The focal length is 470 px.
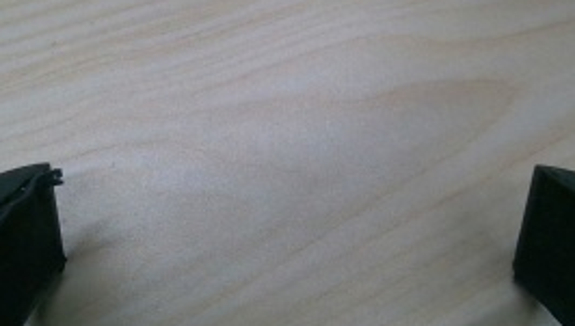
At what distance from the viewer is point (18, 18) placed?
0.120 m

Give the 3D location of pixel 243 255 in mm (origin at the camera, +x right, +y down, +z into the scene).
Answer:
(-9, 19, 98)

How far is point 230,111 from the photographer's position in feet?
0.370

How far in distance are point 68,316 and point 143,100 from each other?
0.052 meters

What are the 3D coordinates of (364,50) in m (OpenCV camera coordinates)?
(0.020, -0.029, 0.124)

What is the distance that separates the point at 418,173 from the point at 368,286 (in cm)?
2.9

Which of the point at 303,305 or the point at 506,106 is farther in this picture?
the point at 506,106

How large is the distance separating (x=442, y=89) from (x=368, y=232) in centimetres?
4.3

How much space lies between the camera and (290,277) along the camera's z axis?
0.097 meters

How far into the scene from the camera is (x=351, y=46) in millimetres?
124

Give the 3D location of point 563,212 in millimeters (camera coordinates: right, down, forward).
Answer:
(43, 8, 77)

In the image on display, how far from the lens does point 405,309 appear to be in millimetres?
96

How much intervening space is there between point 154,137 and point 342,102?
4.6 centimetres

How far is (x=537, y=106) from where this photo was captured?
0.394 feet

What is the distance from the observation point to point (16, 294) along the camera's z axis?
69 mm

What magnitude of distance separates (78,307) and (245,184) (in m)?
0.043

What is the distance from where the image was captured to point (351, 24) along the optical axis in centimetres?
12.7

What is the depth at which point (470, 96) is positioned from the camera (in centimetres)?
12.0

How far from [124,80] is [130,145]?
0.019m

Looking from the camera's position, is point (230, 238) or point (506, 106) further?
point (506, 106)

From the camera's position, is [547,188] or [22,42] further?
[22,42]
